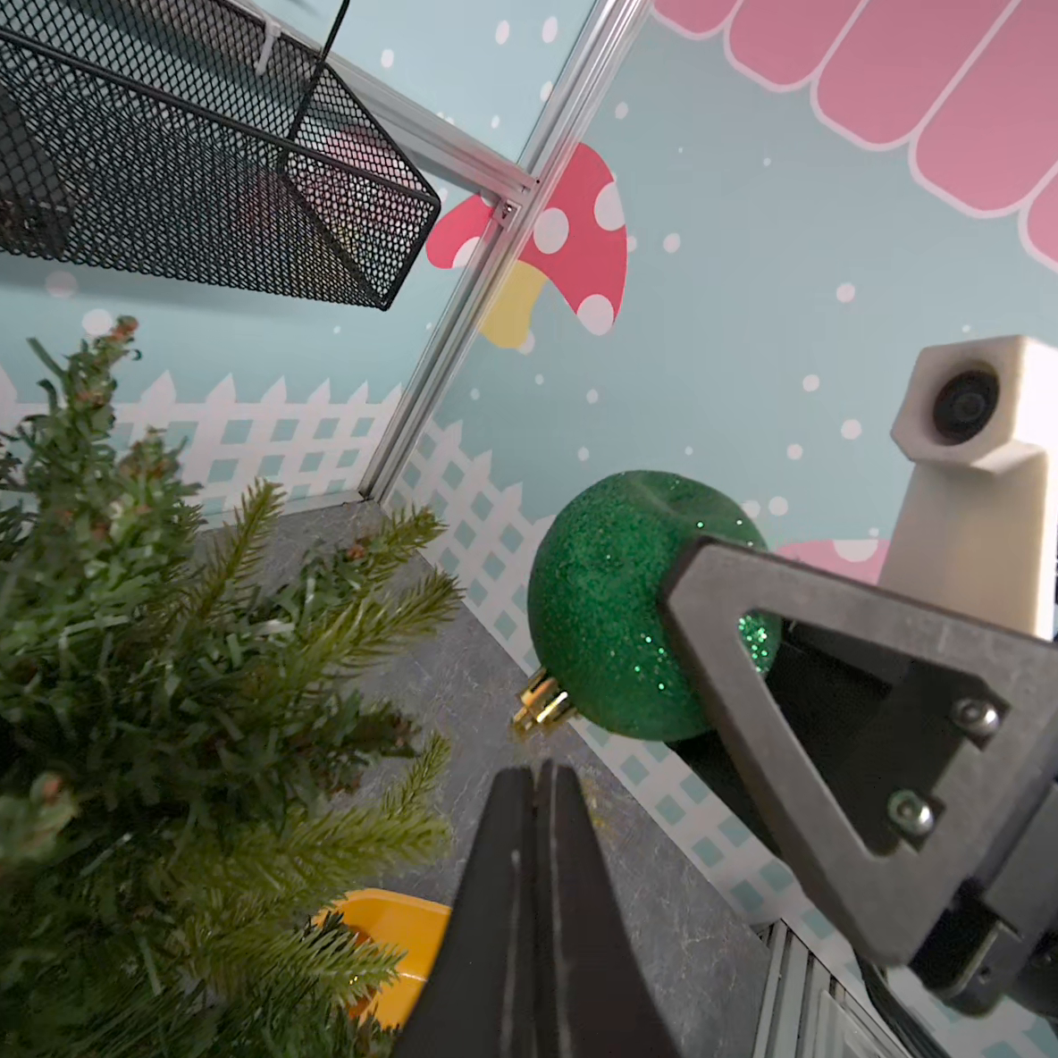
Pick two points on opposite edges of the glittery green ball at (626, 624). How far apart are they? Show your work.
Physical size ~ 5.5 cm
Endpoints: (596, 723), (674, 475)
Apparent size = sqrt((674 - 596)**2 + (723 - 475)**2) = 260 px
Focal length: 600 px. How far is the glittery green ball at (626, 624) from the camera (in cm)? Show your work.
Depth = focal length * physical size / apparent size = 600 * 5.5 / 260 = 12.7 cm
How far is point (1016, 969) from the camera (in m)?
0.119
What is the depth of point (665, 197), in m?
0.636
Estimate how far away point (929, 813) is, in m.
0.115
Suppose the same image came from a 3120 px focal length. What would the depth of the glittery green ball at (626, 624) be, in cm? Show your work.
Depth = focal length * physical size / apparent size = 3120 * 5.5 / 260 = 66.0 cm
